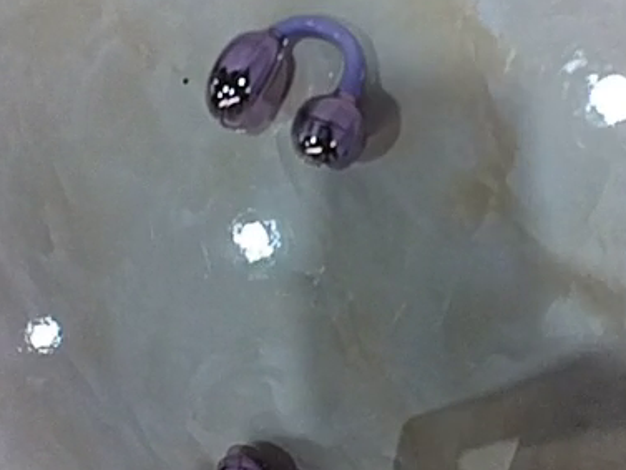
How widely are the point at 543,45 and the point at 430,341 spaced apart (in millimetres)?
58

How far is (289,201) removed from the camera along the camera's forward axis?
0.357 feet

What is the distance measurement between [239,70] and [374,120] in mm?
26

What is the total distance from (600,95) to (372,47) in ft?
0.14

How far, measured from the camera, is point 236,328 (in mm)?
118

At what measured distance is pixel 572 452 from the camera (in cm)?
9.7

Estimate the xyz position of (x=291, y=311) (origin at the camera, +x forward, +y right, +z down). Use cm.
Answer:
(11.3, -0.4, 1.5)

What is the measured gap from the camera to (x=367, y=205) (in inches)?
4.07

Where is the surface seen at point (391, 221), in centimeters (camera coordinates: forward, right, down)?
(10.2, 1.4, -0.2)

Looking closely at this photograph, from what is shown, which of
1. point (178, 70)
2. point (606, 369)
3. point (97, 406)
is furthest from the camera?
point (97, 406)

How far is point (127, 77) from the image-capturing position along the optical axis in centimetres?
11.9

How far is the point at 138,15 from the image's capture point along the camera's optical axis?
0.379 feet

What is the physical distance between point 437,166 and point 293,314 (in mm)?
41

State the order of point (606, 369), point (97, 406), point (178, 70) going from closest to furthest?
1. point (606, 369)
2. point (178, 70)
3. point (97, 406)

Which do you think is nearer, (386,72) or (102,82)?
(386,72)

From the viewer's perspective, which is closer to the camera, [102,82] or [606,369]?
[606,369]

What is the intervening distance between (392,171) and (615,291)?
46mm

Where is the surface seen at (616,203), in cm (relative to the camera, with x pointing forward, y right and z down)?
(8.7, 5.2, -0.5)

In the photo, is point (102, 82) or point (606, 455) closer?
point (606, 455)

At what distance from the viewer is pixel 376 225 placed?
4.07 inches

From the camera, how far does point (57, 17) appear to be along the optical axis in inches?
4.89

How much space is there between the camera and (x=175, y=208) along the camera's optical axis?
0.389ft
